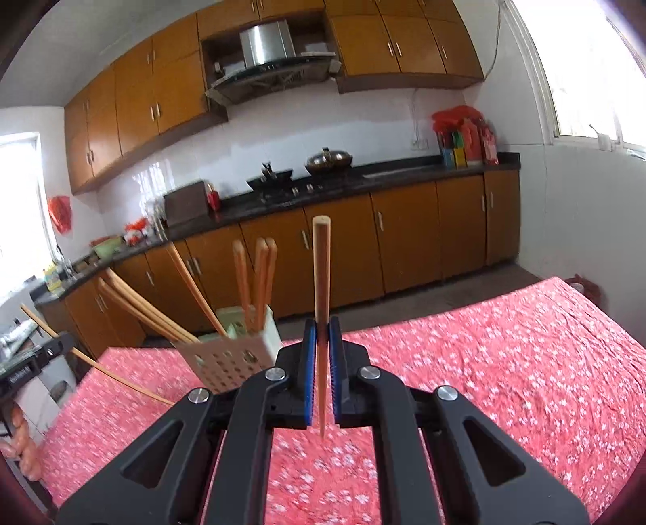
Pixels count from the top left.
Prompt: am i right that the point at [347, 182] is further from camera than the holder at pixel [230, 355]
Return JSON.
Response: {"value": true}

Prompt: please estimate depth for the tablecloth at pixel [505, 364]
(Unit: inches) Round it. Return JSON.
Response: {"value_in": 11}

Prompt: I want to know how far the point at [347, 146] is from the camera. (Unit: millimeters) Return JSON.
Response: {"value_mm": 1731}

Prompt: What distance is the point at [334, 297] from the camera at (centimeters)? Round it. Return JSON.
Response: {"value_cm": 155}

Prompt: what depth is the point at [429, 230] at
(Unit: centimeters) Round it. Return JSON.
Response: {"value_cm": 141}

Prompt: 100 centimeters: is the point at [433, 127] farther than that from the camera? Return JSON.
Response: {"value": true}

